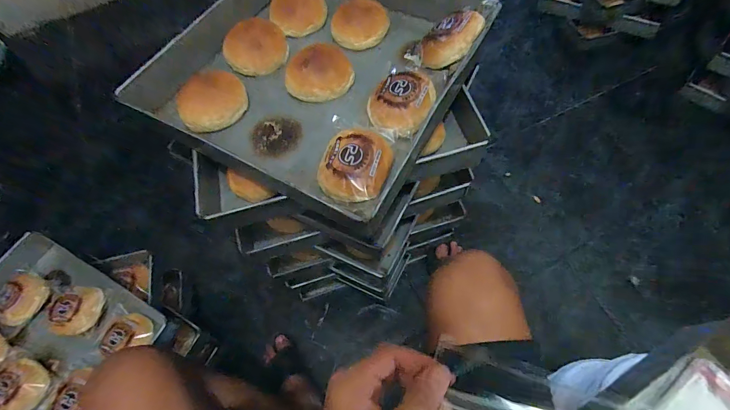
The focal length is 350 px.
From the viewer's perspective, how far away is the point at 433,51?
51.6cm

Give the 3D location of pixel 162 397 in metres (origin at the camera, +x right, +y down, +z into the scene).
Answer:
(-0.248, 0.237, 0.430)

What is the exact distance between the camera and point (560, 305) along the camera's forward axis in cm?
91.6

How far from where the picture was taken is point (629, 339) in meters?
0.832

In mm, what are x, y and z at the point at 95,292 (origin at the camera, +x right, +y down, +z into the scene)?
(-542, 177, 706)

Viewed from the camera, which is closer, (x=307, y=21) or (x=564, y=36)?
(x=307, y=21)

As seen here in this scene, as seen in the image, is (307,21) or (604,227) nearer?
(307,21)

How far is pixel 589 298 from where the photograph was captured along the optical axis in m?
0.899

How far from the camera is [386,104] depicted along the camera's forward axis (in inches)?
18.65

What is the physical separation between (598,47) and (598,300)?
91.8 cm

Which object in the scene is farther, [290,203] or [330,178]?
[290,203]

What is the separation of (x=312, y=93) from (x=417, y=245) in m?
0.435

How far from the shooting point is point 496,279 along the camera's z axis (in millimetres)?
411

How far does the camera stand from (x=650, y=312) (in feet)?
2.815

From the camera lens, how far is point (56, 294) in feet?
2.389

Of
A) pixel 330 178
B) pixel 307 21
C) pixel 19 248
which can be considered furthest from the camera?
pixel 19 248

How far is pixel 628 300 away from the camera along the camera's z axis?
86.2 centimetres

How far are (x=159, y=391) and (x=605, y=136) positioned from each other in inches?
51.35

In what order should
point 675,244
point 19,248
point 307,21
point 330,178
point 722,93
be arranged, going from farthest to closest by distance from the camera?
point 722,93 → point 675,244 → point 19,248 → point 307,21 → point 330,178

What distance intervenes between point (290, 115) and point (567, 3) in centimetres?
126.6

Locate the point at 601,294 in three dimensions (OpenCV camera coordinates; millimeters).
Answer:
(600, 228, 891)

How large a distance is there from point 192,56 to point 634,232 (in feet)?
3.760

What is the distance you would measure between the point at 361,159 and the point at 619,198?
97.4 centimetres
